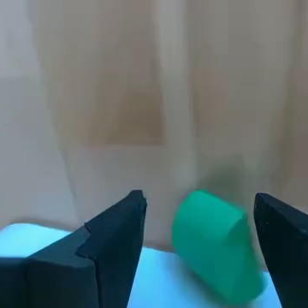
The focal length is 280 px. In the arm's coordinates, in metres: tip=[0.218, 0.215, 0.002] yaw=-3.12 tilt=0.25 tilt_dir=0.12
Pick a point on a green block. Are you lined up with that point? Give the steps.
Green block: at (212, 244)
Where the gripper would land: (203, 200)
Error right in the image ≈ 0.006 m
Error up in the image ≈ -0.012 m
Image right, in the arm's axes = (cos(yaw), sin(yaw)) = (cos(-3.12), sin(-3.12)) = (-1.000, -0.022)
Image up, in the arm's axes = (-sin(yaw), cos(yaw)) = (0.022, -1.000)
Move = error right × image right + error up × image up = 0.006 × (-1.000, -0.022) + (-0.012) × (0.022, -1.000) = (-0.006, 0.012) m
Goal = tip + move = (0.218, 0.215) + (-0.006, 0.012) = (0.212, 0.227) m
Distance to move = √((-0.006)² + 0.012²) = 0.013 m
Lined up (within 0.02 m)? 0.013 < 0.02, so yes
